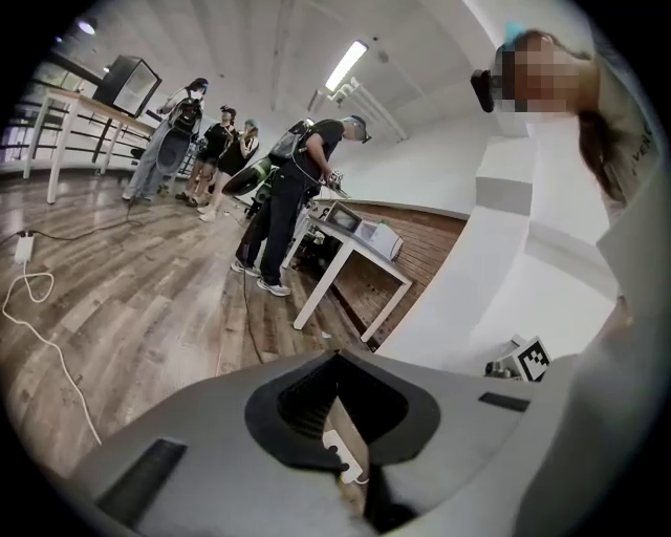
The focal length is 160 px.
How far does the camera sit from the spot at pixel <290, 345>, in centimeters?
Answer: Approximately 90.6 cm.
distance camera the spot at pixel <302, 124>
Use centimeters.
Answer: Approximately 98.2 cm.
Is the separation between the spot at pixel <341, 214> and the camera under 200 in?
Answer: Yes.
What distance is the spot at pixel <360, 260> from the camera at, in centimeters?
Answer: Approximately 208.5 cm.
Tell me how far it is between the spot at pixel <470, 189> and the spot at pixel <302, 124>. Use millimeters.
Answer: Approximately 1511 mm.
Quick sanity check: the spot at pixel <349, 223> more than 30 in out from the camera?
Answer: Yes.
